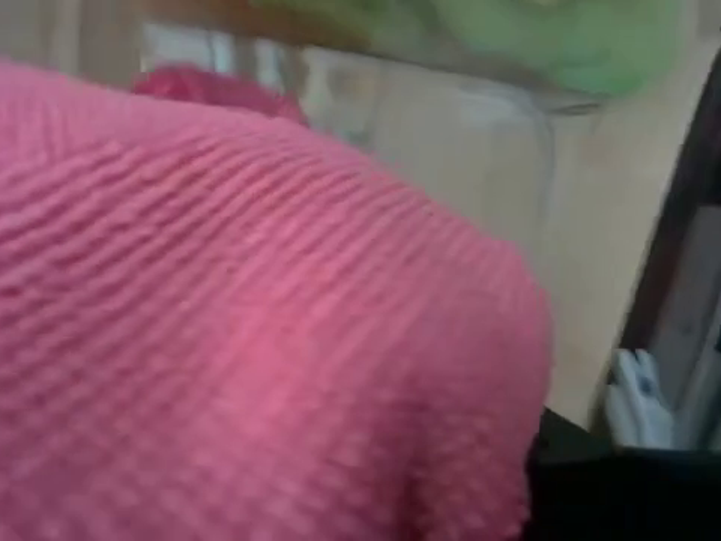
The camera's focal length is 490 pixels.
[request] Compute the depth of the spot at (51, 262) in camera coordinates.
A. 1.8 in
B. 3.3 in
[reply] A. 1.8 in
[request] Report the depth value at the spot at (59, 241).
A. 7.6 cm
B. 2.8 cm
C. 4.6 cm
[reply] C. 4.6 cm
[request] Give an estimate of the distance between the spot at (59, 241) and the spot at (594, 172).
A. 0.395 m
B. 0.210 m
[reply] B. 0.210 m
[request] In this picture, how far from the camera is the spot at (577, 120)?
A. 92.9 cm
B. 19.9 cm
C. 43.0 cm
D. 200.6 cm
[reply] B. 19.9 cm
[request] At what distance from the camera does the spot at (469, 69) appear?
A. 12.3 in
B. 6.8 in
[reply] B. 6.8 in
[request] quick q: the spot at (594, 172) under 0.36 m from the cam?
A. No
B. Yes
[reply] B. Yes
